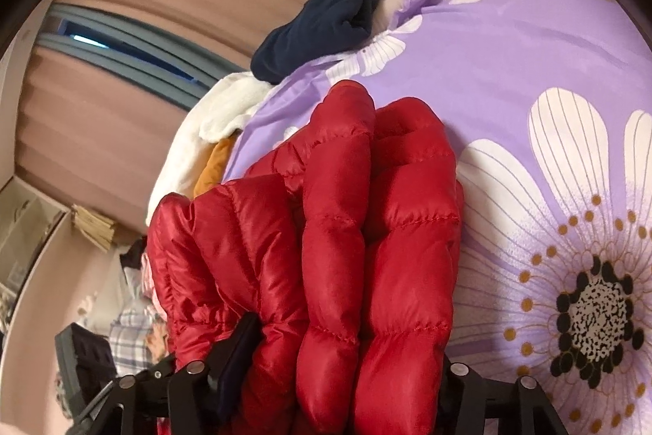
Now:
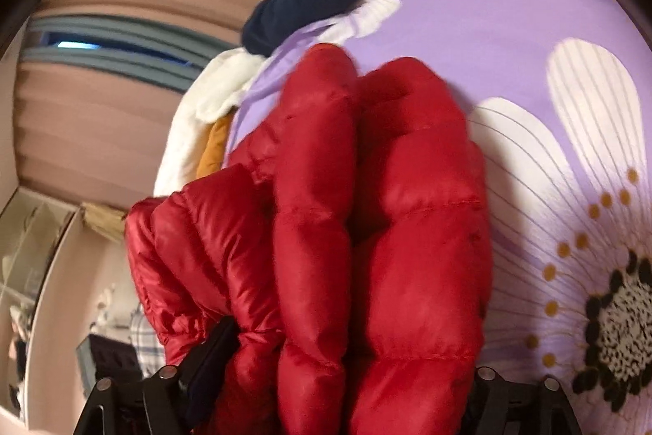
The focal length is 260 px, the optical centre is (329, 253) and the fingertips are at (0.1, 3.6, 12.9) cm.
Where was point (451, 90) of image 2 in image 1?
[447, 131]
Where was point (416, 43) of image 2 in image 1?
[419, 85]
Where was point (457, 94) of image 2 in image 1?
[452, 135]
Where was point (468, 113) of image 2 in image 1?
[459, 151]
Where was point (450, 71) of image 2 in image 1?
[447, 113]
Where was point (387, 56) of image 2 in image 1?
[393, 95]
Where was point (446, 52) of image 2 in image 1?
[444, 96]
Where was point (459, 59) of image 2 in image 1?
[455, 104]
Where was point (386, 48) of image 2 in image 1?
[391, 88]
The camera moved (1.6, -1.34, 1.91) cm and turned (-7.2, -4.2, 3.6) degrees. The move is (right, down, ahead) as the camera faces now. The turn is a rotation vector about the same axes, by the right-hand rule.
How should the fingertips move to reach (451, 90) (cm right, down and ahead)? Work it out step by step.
Same point in image 1: (447, 131)
Lens distortion: too large to triangulate
Estimated depth: about 12.1 cm
Right of the camera: about 7.3 cm
Down from the camera: about -9.8 cm
Offset = (right, down, depth) - fingertips = (7.3, -9.8, 12.1) - (0.1, 3.6, 12.9) = (7.2, -13.4, -0.8) cm
Between the fingers? no
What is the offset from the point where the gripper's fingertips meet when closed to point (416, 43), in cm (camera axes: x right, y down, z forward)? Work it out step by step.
Same point in image 1: (419, 85)
Lens distortion: too large to triangulate
Estimated depth: about 15.8 cm
Right of the camera: about 7.5 cm
Down from the camera: about -18.0 cm
Offset = (right, down, depth) - fingertips = (7.5, -18.0, 15.8) - (0.1, 3.6, 12.9) = (7.4, -21.6, 2.9) cm
Between the fingers? no
